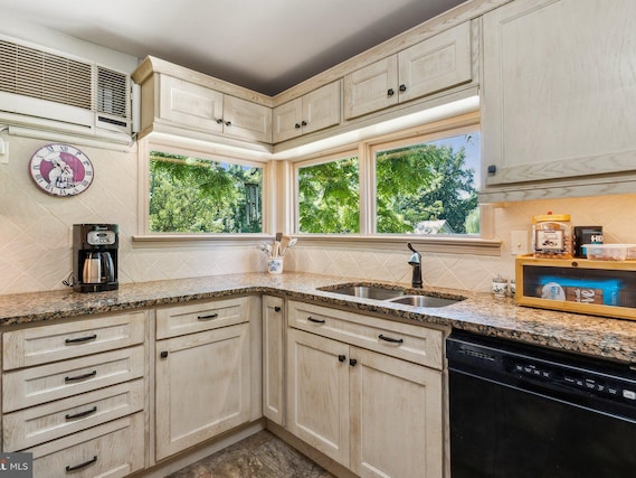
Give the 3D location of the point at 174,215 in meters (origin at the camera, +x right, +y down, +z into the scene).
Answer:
(-1.02, -0.17, 2.48)

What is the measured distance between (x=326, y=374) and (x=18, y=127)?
2.06m

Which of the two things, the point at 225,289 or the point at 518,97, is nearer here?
the point at 518,97

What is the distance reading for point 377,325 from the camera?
5.07ft

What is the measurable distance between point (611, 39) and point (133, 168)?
8.01 feet

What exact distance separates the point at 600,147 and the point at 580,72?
29 centimetres

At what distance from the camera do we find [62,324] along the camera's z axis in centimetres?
147

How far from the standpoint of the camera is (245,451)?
1.99 meters

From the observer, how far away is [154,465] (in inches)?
67.7

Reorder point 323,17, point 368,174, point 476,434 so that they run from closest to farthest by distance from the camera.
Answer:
1. point 476,434
2. point 323,17
3. point 368,174

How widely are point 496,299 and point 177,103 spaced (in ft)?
6.75

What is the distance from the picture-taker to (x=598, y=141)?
126 centimetres

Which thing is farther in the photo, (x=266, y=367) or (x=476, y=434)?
(x=266, y=367)

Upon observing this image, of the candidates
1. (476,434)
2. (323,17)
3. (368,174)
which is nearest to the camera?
(476,434)

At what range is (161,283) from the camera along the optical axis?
7.26 feet

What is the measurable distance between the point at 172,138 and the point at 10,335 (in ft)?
4.43

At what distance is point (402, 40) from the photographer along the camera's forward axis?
5.87 ft

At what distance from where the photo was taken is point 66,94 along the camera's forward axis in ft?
6.40

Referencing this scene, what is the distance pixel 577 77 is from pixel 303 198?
197 centimetres

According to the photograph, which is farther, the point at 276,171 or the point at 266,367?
the point at 276,171

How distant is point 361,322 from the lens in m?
1.60

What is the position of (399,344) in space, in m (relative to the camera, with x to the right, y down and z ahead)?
(0.34, 0.44, 1.47)

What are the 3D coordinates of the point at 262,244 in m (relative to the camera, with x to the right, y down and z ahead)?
(-0.45, 0.05, 2.79)
